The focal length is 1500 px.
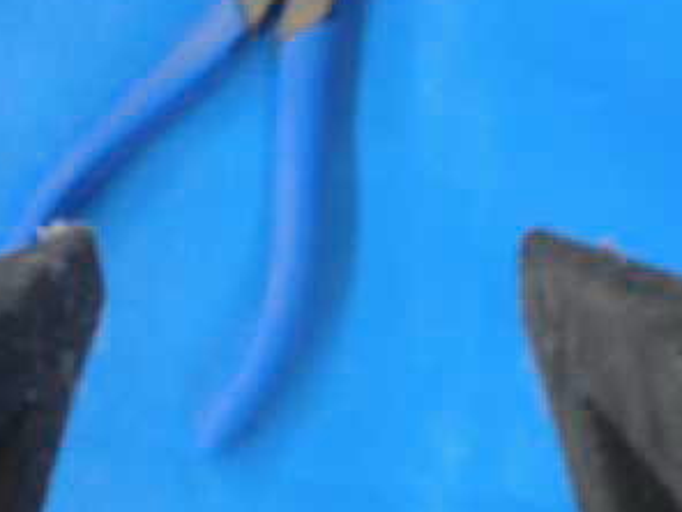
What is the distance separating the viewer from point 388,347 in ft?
0.933

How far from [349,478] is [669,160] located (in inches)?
3.34

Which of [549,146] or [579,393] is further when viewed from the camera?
[549,146]

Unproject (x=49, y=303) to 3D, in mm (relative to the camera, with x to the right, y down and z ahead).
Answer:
(-27, 4, 136)

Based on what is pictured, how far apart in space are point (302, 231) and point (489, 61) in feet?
0.159

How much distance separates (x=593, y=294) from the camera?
128mm

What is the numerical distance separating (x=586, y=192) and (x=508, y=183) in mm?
15

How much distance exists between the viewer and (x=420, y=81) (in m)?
0.287

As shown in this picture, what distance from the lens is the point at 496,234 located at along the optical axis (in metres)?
0.283

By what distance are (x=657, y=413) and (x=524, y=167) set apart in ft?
0.575

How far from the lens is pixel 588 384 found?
131mm

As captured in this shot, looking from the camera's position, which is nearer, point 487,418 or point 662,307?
point 662,307

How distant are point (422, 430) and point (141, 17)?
97mm

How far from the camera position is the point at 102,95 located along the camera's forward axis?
293 mm

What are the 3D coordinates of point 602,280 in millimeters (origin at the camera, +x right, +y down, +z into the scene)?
(23, 2, 130)

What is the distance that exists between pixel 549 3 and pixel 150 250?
0.090m

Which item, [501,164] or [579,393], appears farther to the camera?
[501,164]

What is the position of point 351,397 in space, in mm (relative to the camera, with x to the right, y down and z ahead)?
(2, 27, 285)

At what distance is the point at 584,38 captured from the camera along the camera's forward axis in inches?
11.19

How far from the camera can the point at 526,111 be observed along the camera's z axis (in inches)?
11.20

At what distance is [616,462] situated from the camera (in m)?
0.130
